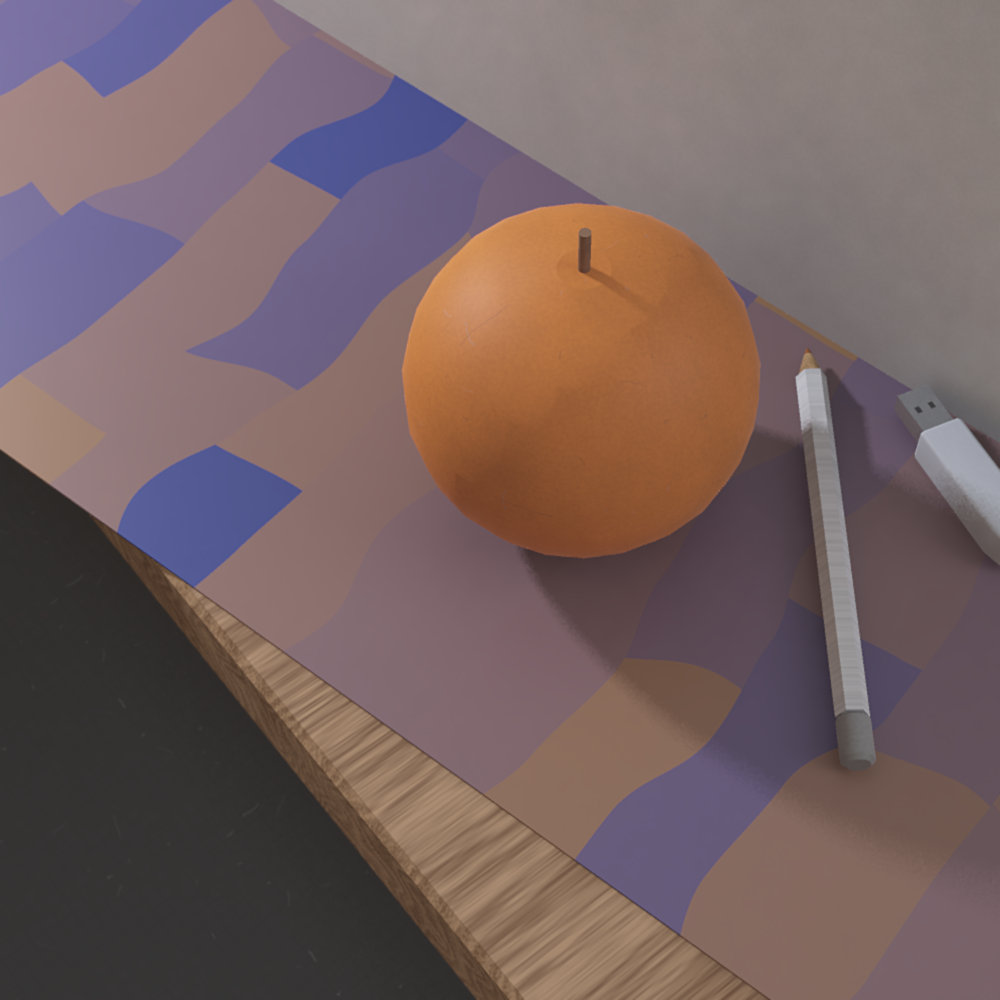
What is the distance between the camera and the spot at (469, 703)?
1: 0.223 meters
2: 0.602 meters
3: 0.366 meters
3
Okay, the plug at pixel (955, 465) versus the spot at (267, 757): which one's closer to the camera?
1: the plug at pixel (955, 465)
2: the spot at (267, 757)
1
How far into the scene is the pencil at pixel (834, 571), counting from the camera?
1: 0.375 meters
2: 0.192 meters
1
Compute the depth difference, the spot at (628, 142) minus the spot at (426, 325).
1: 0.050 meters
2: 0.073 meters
2
